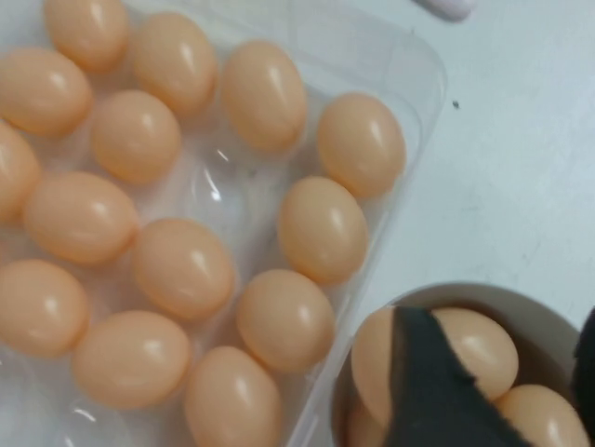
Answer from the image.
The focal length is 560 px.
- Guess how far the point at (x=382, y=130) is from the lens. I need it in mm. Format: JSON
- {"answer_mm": 280}
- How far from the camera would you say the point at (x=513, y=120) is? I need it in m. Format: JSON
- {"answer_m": 0.326}
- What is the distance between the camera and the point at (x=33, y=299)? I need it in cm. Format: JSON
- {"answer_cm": 25.6}
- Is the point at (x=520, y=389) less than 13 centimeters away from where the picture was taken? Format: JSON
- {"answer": false}
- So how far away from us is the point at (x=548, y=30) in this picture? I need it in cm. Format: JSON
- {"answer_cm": 34.1}
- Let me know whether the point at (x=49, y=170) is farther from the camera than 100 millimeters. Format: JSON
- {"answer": true}
